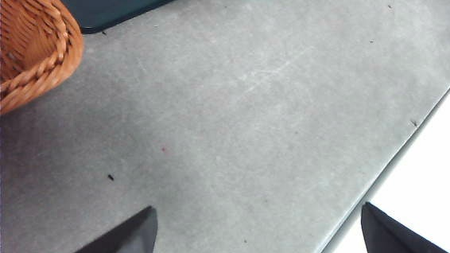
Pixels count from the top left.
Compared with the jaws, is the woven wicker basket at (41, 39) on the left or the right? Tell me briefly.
Confirmed: left.
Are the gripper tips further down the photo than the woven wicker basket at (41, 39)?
Yes.
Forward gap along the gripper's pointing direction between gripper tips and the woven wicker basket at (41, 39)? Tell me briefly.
About 13.2 cm.
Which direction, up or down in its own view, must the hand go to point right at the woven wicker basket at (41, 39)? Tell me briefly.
Should be up.
